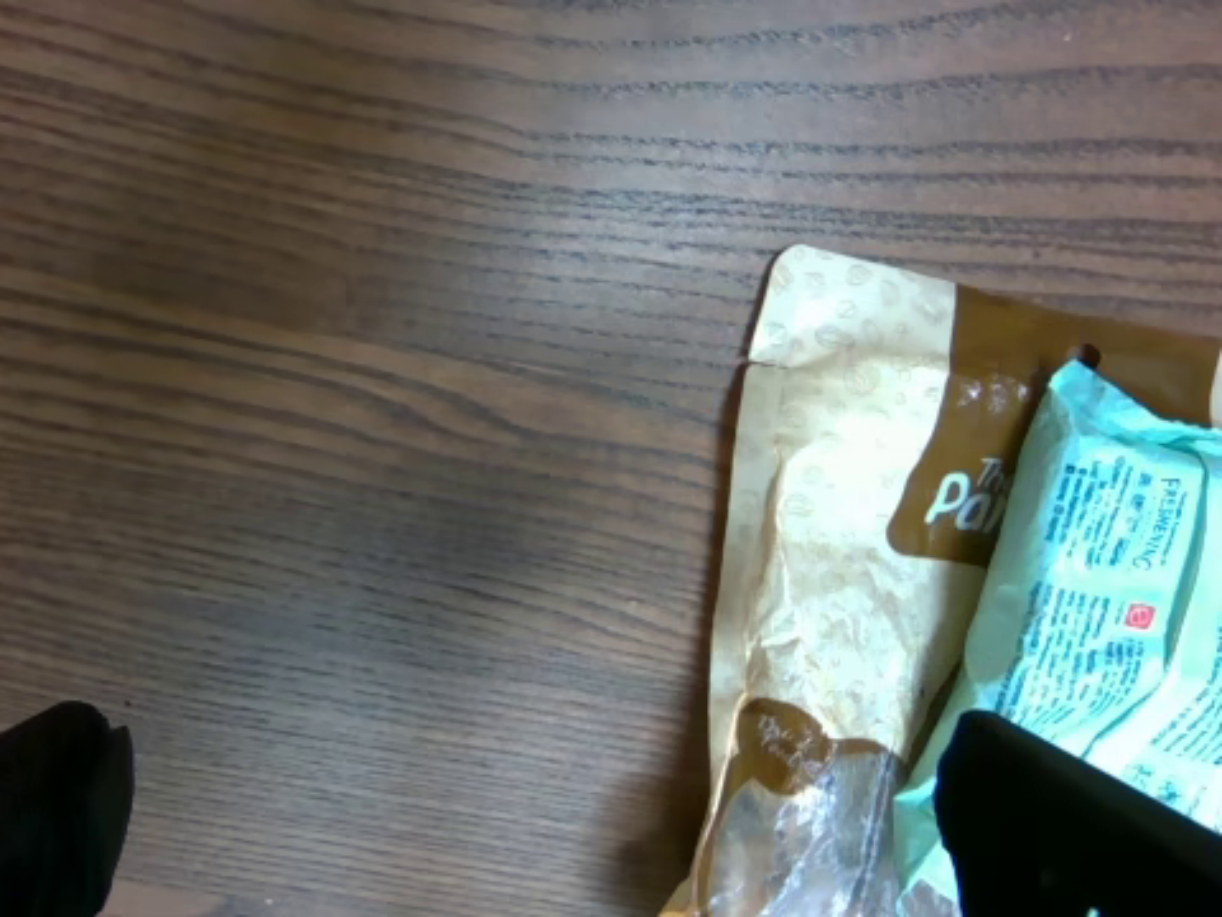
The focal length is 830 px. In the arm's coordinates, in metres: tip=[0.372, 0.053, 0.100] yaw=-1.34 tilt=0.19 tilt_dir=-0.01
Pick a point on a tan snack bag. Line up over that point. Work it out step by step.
Tan snack bag: pixel (907, 360)
Going straight down, the gripper lands at: (487, 482)
Offset right in the picture ~ 0.096 m
Offset up in the picture ~ 0.031 m
Picture right, in the arm's axes = (cos(yaw), sin(yaw)) = (cos(-1.34), sin(-1.34)) = (0.229, -0.973)
Picture up, in the arm's axes = (-sin(yaw), cos(yaw)) = (0.973, 0.229)
Move = offset right * picture right + offset up * picture up = 0.096 * (0.229, -0.973) + 0.031 * (0.973, 0.229) = (0.052, -0.086) m
Goal = tip + move = (0.372, 0.053) + (0.052, -0.086) = (0.424, -0.033) m
Length of the move = sqrt(0.052**2 + (-0.086)**2) = 0.100 m
Lined up before moving (within 0.02 m)? 0.100 >= 0.02, so no
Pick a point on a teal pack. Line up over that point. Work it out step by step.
Teal pack: pixel (1146, 635)
Going straight down, the gripper lands at: (487, 482)
Offset right in the picture ~ 0.141 m
Offset up in the picture ~ -0.023 m
Picture right, in the arm's axes = (cos(yaw), sin(yaw)) = (cos(-1.34), sin(-1.34)) = (0.229, -0.973)
Picture up, in the arm's axes = (-sin(yaw), cos(yaw)) = (0.973, 0.229)
Move = offset right * picture right + offset up * picture up = 0.141 * (0.229, -0.973) + (-0.023) * (0.973, 0.229) = (0.010, -0.142) m
Goal = tip + move = (0.372, 0.053) + (0.010, -0.142) = (0.382, -0.089) m
Length of the move = sqrt(0.010**2 + (-0.142)**2) = 0.142 m
Lined up before moving (within 0.02 m)? 0.142 >= 0.02, so no
